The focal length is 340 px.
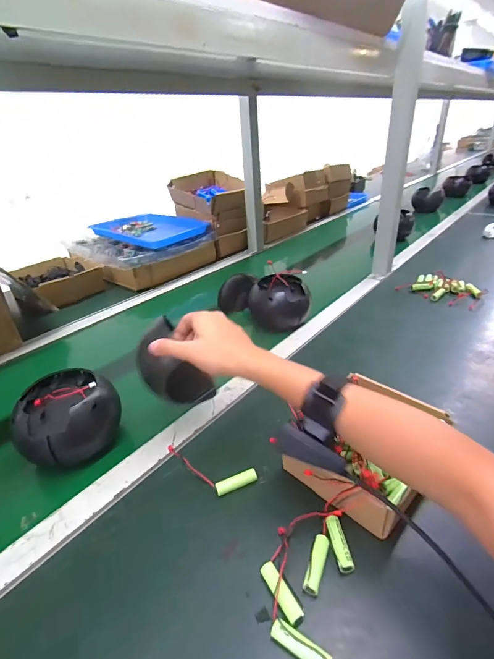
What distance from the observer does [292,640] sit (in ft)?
0.91

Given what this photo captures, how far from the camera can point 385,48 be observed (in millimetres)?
715

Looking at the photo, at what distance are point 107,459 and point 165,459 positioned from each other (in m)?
0.14

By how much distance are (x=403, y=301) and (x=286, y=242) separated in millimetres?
705

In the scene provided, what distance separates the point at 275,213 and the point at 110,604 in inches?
51.75

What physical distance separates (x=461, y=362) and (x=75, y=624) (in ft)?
2.15

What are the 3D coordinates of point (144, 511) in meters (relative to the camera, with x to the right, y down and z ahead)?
(-0.118, 0.209, 0.396)

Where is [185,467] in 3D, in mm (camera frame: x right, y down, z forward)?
(-78, 175, 436)

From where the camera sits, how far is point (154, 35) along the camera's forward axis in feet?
1.10

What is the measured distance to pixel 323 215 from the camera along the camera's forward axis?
1.52 m

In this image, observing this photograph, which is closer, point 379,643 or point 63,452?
point 379,643

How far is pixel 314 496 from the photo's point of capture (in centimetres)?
39.6

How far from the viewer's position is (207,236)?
1.07 metres

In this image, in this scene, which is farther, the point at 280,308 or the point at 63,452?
the point at 280,308

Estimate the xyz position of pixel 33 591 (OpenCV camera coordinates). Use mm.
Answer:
(-201, 247, 325)

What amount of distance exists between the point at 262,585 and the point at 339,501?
4.56 inches

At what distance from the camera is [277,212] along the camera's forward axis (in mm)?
1386

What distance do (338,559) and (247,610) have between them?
0.314ft

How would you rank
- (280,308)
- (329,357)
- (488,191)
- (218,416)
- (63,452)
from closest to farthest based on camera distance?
(63,452), (218,416), (329,357), (280,308), (488,191)

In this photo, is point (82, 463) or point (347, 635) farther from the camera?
point (82, 463)

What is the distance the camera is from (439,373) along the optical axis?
594mm

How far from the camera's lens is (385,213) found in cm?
84.8

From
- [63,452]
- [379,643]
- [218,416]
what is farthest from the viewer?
[218,416]
